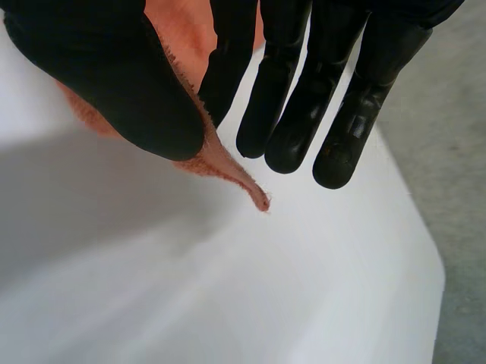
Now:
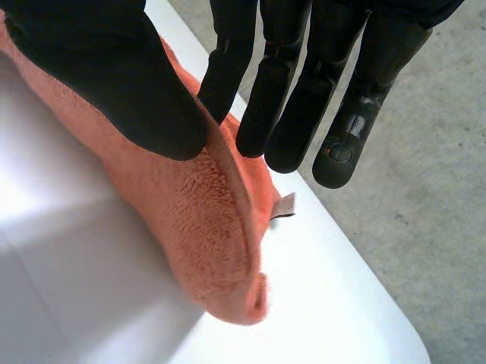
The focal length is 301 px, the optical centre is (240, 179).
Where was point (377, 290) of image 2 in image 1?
[411, 213]
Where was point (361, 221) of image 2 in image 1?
[412, 147]
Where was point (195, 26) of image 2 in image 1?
out of view
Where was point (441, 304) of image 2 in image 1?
[473, 237]
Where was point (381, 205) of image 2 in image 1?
[439, 133]
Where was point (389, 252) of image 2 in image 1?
[434, 182]
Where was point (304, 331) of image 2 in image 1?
[331, 225]
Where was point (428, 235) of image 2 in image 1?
[482, 170]
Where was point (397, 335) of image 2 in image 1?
[418, 253]
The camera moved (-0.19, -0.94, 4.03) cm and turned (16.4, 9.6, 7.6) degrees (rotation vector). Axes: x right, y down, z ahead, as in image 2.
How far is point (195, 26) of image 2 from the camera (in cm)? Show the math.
Same point in image 1: out of view, so can't triangulate
Depth by eye ≈ 69.6 cm
